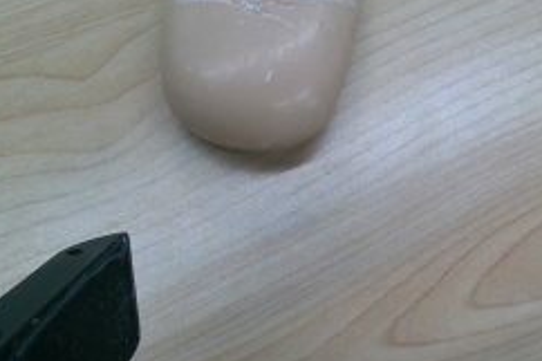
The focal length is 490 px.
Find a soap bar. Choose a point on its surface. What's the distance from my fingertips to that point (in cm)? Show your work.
Where the fingertips would meet: pixel (348, 279), depth ≈ 11.4 cm
Soap bar: pixel (258, 54), depth ≈ 13.2 cm
Forward = object depth - fingertip depth = 13.2 - 11.4 = 1.8 cm
Right of the fingertips ≈ -2.3 cm
Down from the fingertips ≈ -6.0 cm
Distance = sqrt(forward^2 + right^2 + down^2) = sqrt(1.8^2 + (-2.3)^2 + (-6.0)^2) = 6.7 cm
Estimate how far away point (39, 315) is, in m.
0.07
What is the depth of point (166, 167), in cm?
15.3
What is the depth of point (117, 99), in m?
0.16
